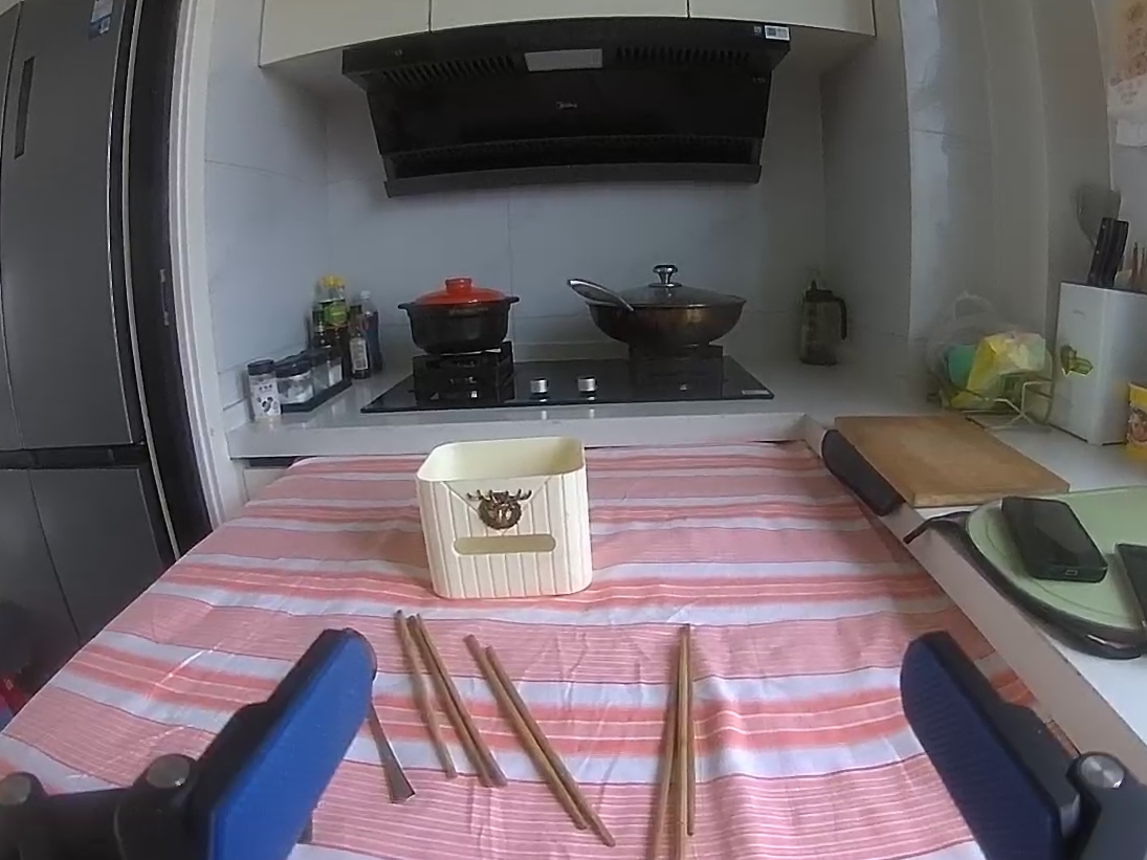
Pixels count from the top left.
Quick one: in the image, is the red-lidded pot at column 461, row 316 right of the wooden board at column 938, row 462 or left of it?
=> left
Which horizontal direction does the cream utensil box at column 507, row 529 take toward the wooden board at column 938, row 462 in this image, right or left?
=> right
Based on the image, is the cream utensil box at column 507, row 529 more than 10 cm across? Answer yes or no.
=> yes
